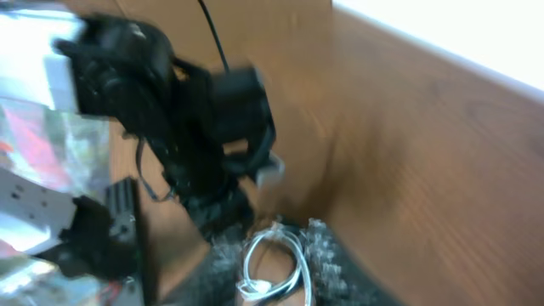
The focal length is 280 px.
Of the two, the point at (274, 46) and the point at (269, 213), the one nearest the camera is the point at (269, 213).
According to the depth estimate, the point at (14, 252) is three hundred eleven millimetres from the camera.
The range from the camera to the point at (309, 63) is seven hundred twenty-two millimetres.
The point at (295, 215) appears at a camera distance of four hundred fifty-three millimetres.
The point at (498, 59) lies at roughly five hundred eight millimetres from the camera.
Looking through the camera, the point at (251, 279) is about four hundred six millimetres away.
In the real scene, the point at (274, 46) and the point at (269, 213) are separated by five hundred fifty-five millimetres, point to point.
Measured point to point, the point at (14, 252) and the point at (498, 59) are seven hundred ninety-six millimetres apart.
